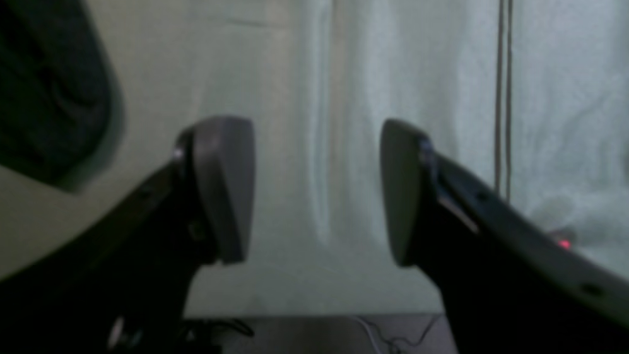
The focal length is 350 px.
Q: How far does the camera sit from the point at x=20, y=160 (inches)?
A: 7.5
Q: I want the one farther from the camera, the point at x=448, y=36 or the point at x=284, y=300.
A: point at x=448, y=36
Q: Quick one: depth of the point at x=130, y=40 (inches)?
A: 8.4
Q: Give an estimate of the distance between the point at x=3, y=158 and the point at x=233, y=245. Give it in inches.
A: 7.2
Q: Determine the distance from the point at x=284, y=300 to the point at x=568, y=102. Give it in inches.
A: 9.5
Q: distance from the point at x=448, y=36 to the point at x=130, y=40 (inches)?
A: 8.4
